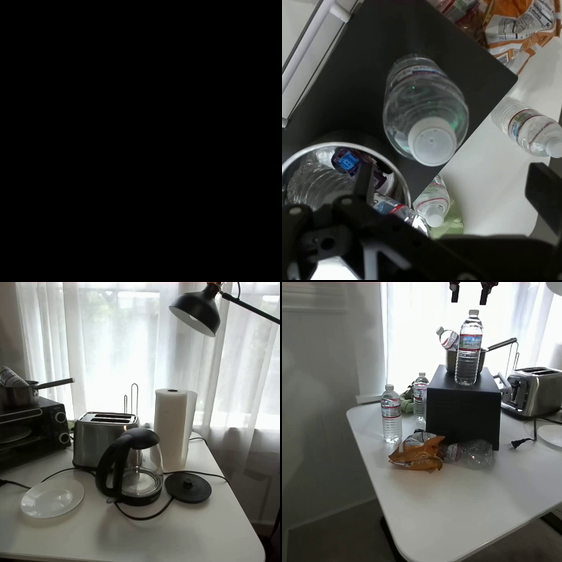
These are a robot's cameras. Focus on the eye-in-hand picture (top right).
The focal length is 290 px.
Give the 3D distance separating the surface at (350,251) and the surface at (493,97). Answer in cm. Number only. 29.1
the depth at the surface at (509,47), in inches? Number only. 18.6
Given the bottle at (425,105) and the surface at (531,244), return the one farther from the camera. bottle at (425,105)
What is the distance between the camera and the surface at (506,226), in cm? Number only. 70.5
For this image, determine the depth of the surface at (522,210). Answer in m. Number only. 0.691
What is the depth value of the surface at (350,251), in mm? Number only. 114
